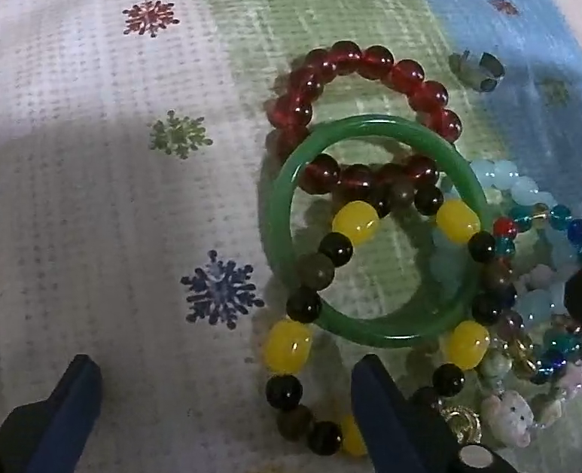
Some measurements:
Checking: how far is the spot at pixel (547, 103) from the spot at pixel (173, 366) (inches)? about 8.1 in
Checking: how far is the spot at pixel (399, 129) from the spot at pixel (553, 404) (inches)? about 4.4 in
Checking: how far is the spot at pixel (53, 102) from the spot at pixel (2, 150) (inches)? about 1.0 in
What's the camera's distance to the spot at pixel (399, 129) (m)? about 0.152 m
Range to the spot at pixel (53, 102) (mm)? about 144 mm
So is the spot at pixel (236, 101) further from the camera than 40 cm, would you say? no
